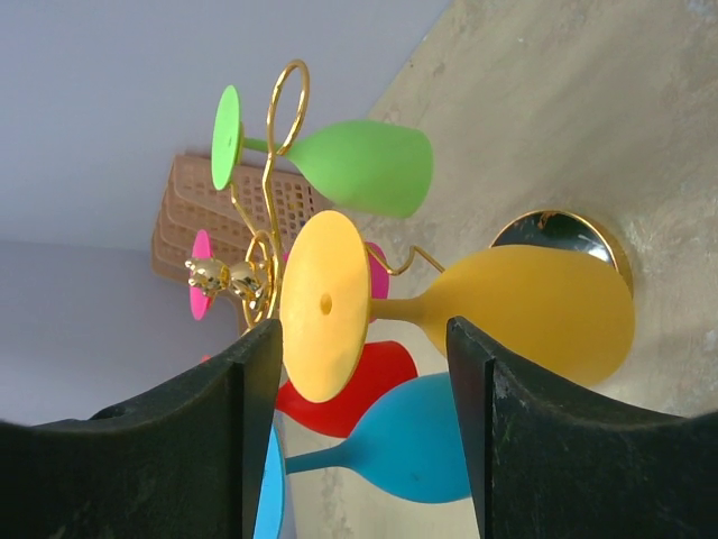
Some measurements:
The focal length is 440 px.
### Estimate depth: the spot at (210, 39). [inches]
Approximately 23 inches

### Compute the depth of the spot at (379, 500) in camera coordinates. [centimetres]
Approximately 66 centimetres

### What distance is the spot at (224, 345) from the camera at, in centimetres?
Approximately 104 centimetres

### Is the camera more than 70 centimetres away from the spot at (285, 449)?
Yep

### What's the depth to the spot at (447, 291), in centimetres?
Approximately 21 centimetres

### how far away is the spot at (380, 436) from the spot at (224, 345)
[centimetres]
Approximately 87 centimetres

